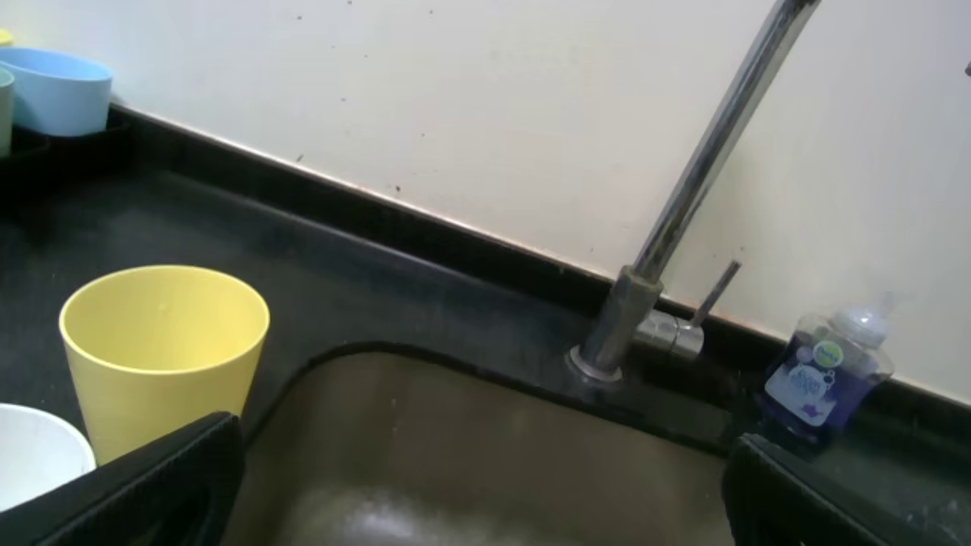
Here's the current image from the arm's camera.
gap fingertips the tap at (x=683, y=197) ... 32.1 centimeters
